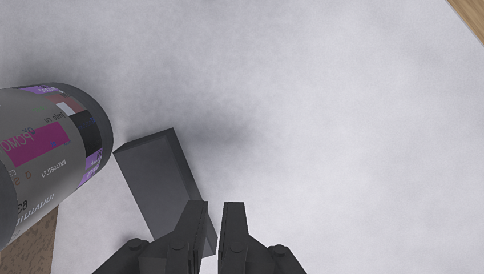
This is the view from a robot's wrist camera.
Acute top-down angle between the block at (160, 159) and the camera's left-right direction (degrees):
72
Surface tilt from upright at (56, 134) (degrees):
0
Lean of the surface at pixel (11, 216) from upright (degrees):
0
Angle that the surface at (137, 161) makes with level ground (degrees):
0
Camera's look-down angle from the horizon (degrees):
74
